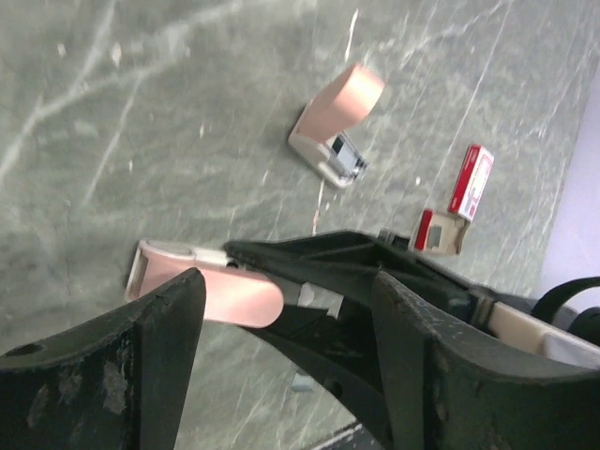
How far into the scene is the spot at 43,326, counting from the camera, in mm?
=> 168
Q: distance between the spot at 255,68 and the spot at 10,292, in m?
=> 0.150
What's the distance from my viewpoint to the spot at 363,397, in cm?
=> 17.9
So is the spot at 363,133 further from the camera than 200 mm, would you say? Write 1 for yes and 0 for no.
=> 1
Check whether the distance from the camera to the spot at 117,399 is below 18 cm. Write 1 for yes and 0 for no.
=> 1
